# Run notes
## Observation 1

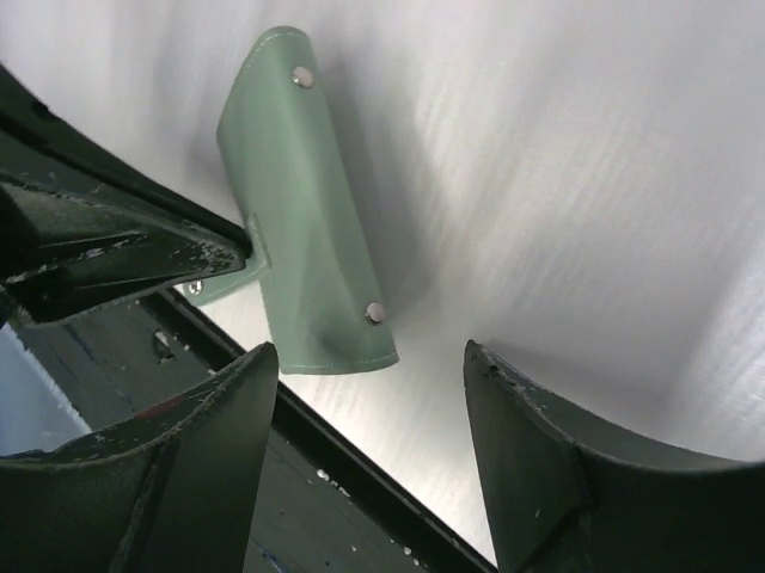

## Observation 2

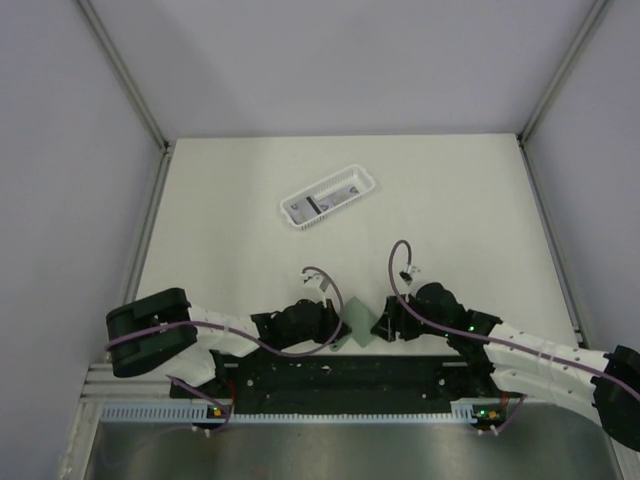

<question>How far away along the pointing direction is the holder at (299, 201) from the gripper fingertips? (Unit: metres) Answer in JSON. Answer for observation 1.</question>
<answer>{"result_m": 0.033}</answer>
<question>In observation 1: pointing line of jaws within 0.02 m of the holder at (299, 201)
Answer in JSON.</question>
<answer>{"result": false}</answer>
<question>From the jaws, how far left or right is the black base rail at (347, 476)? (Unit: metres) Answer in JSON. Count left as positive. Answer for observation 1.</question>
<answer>{"left_m": 0.011}</answer>
